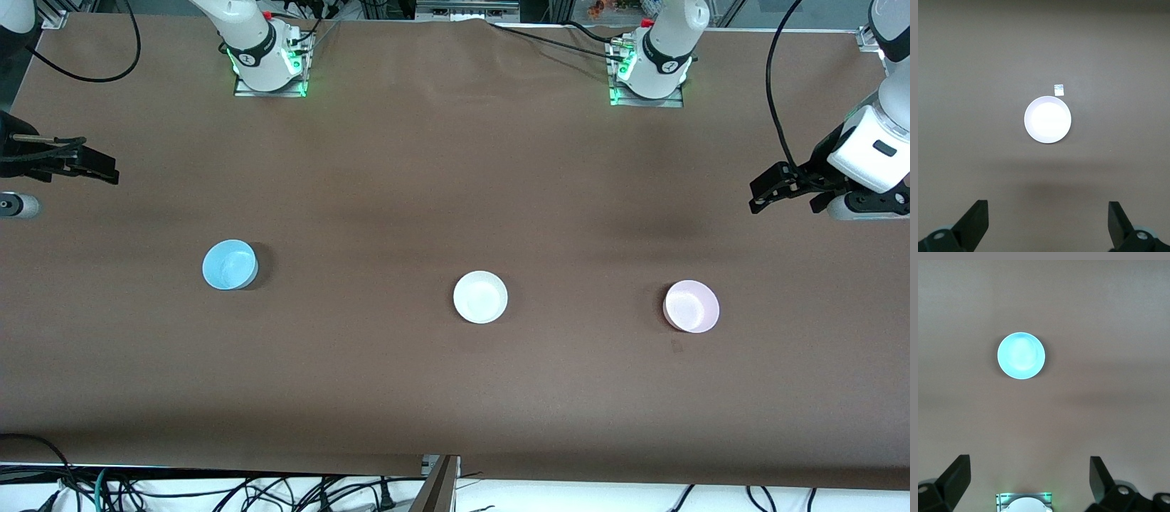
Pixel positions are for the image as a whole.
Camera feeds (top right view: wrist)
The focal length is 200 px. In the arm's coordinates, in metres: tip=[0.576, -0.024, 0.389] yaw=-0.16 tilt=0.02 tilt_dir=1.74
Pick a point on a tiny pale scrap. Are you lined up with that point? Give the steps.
Tiny pale scrap: at (1059, 88)
Spot straight below the gripper: (1059, 141)
Offset right in the picture ≈ 0.001 m
Offset up in the picture ≈ 0.144 m
Picture right, in the arm's axes = (cos(yaw), sin(yaw)) = (cos(-0.16), sin(-0.16)) = (0.987, -0.159)
Picture up, in the arm's axes = (-sin(yaw), cos(yaw)) = (0.159, 0.987)
Move = offset right · picture right + offset up · picture up = 0.001 · (0.987, -0.159) + 0.144 · (0.159, 0.987) = (0.024, 0.142) m
Goal = tip + move = (0.576, -0.024) + (0.024, 0.142) = (0.600, 0.118) m
Length of the move = √(0.024² + 0.142²) = 0.144 m
Lined up (within 0.02 m)? 0.144 ≥ 0.02, so no
